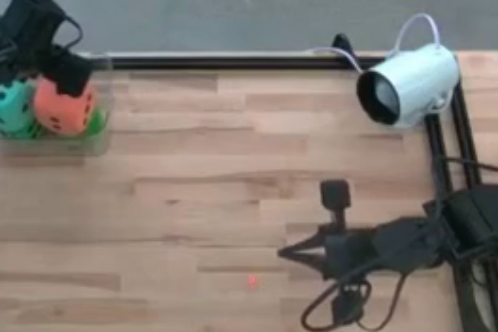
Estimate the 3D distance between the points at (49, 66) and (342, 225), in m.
0.48
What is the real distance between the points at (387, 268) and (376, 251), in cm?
2.7
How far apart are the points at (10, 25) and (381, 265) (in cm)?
55.9
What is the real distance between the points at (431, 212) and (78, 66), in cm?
52.8
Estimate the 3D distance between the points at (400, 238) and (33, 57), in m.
0.54
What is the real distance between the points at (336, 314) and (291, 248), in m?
0.10
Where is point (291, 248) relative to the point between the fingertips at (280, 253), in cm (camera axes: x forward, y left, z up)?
-1.6, -1.3, 1.1
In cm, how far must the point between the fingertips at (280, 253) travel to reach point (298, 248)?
3.4
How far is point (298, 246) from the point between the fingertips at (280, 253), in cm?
3.4
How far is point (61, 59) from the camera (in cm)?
91.4
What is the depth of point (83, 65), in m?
0.90
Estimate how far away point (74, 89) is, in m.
0.91
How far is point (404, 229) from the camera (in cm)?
66.9
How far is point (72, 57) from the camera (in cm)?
90.4
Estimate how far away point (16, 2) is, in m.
0.77
